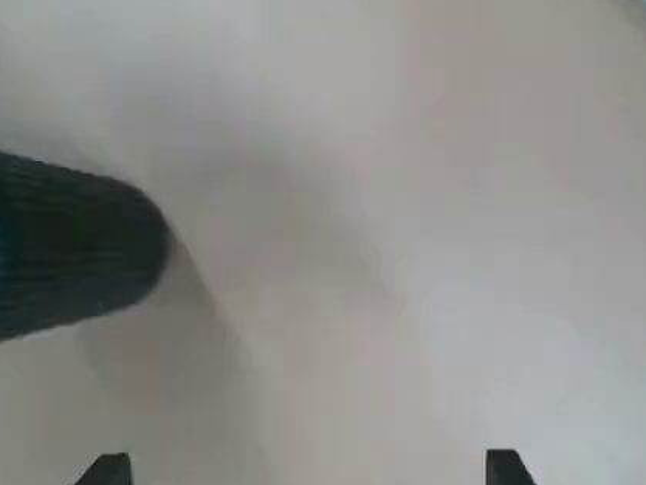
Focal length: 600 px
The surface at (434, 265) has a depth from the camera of 42 centimetres.
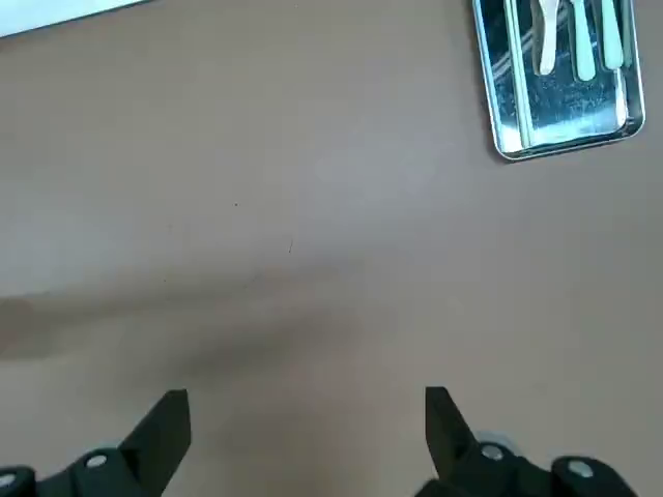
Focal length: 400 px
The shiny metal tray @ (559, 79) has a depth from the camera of 55 centimetres.
